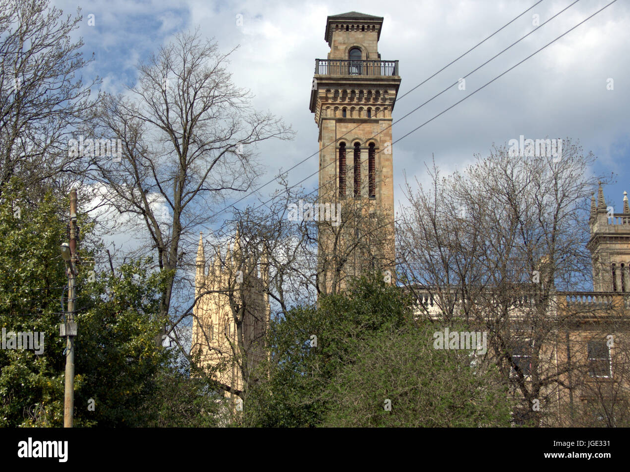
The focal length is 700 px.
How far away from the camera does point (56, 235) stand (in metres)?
15.7

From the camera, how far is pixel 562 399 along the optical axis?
23.3m

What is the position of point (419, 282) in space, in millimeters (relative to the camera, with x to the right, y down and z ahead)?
(3657, 1630, 24348)

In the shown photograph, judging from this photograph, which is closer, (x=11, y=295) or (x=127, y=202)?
(x=11, y=295)

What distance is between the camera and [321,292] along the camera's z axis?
2548 centimetres

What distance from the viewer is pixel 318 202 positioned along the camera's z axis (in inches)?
1120

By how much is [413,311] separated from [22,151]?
13.2m

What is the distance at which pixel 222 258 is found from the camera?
27.0 m

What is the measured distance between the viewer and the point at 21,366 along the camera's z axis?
13.9 m

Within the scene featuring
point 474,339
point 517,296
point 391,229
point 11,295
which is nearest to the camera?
point 11,295

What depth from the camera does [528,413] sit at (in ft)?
64.0

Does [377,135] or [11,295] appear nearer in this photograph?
[11,295]

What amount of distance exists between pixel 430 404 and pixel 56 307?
8.38 meters

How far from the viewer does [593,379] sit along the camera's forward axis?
21.8m

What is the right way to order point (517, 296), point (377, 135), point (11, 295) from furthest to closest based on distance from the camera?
point (377, 135)
point (517, 296)
point (11, 295)

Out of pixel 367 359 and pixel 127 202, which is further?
pixel 127 202

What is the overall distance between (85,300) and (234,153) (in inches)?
475

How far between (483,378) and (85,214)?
33.8 ft

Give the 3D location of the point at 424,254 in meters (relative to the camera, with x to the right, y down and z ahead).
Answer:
(3.86, 0.64, 24.63)

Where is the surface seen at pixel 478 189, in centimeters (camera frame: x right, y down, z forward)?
(585, -166, 2502)

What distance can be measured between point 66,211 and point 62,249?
6.75 m

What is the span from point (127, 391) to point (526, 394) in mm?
11597
